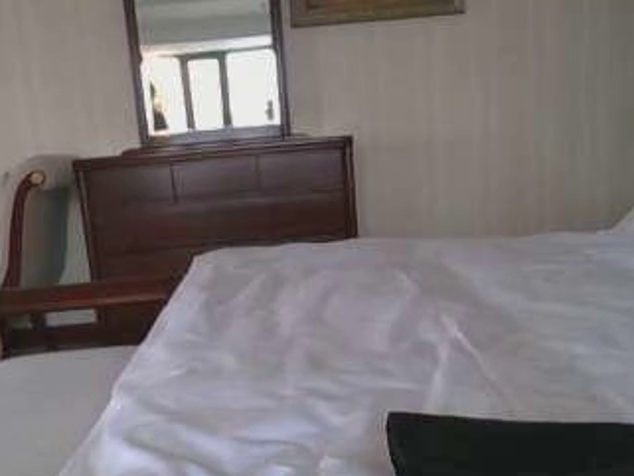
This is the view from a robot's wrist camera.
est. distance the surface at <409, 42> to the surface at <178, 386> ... 3.2 m
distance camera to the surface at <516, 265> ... 1.4 m
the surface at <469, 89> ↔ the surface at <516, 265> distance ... 2.6 m
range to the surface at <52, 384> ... 1.5 m
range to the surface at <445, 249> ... 1.6 m
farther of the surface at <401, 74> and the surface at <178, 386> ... The surface at <401, 74>
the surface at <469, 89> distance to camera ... 3.9 m
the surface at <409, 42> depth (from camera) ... 3.8 m
